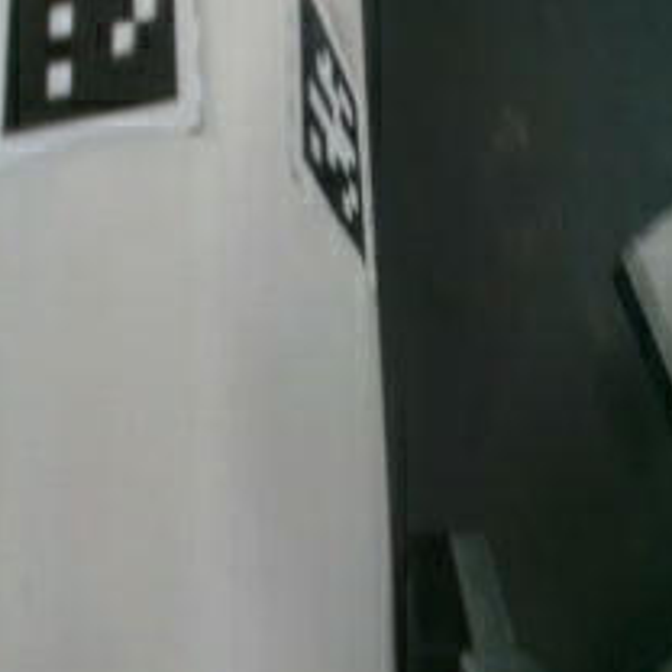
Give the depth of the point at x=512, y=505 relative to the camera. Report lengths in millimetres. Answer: Around 198 mm.
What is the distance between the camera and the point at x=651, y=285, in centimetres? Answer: The point at x=651, y=285 sits about 20.8 cm away.
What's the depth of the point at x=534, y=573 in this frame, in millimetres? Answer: It's 194 mm away.
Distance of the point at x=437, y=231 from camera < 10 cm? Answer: no
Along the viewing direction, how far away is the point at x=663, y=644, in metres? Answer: About 0.191 m.
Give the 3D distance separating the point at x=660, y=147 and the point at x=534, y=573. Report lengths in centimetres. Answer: It comes to 12.2 cm.
